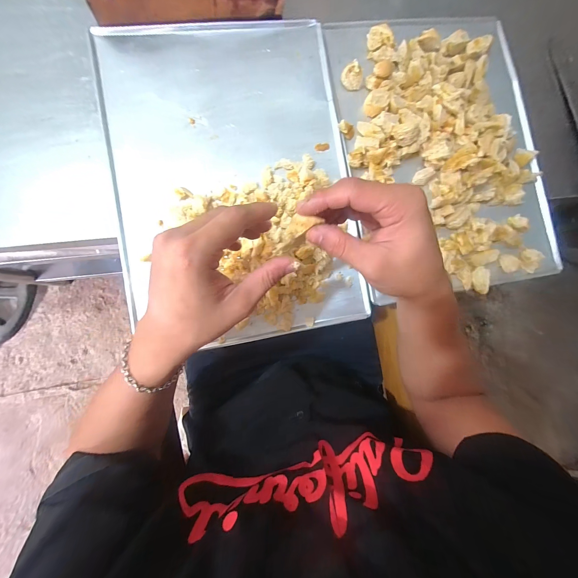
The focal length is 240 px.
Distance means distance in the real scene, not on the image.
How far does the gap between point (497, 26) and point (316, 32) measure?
0.333 meters

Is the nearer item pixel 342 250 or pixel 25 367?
pixel 342 250

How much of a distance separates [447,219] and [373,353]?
0.294m

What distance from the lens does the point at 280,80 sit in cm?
35.9

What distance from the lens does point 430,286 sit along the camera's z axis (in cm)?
21.2

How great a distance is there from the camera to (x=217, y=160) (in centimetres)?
35.0

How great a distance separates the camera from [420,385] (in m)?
0.341

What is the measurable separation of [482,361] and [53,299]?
81.65 inches

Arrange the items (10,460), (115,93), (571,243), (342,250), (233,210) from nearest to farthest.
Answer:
(233,210) < (342,250) < (115,93) < (10,460) < (571,243)

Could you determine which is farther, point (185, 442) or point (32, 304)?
point (32, 304)

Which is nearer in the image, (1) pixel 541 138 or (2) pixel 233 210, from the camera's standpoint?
(2) pixel 233 210

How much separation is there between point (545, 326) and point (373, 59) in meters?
1.829

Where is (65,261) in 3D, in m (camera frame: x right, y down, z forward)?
(-0.880, -0.108, 0.958)

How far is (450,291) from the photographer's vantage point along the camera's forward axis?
0.775ft

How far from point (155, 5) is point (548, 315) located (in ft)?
6.766

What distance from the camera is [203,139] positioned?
1.141ft

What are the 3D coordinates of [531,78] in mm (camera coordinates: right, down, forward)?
(446, -387, 448)

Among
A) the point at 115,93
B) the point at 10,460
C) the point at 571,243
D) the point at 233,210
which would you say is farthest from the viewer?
the point at 571,243

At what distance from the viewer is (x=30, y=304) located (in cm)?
104.4

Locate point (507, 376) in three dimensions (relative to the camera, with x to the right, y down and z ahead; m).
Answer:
(1.150, 0.458, 1.283)

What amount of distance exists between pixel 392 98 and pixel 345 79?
0.079 metres

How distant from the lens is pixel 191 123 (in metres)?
0.345

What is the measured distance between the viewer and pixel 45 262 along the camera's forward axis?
89.6 centimetres
